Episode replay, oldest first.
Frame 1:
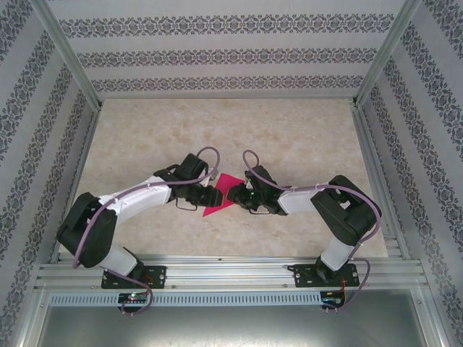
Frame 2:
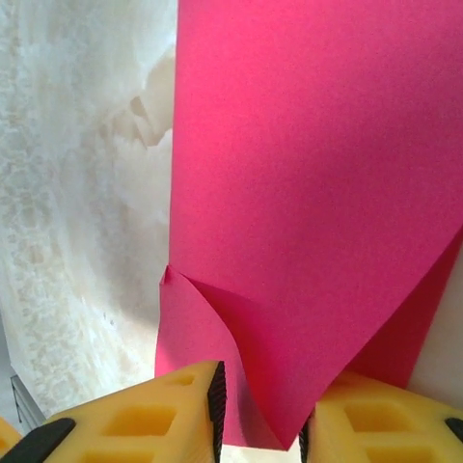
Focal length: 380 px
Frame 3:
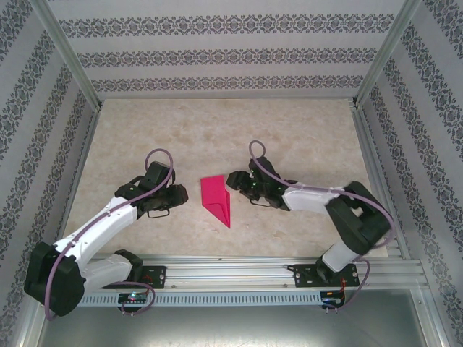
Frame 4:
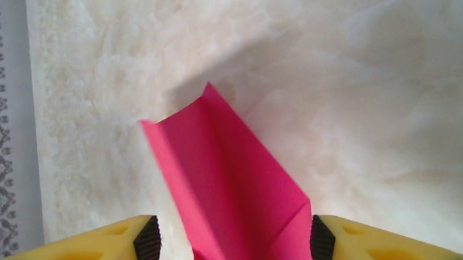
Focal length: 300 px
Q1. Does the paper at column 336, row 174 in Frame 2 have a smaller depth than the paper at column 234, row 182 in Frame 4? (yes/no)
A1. yes

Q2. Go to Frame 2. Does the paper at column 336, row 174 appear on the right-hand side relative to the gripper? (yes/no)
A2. yes

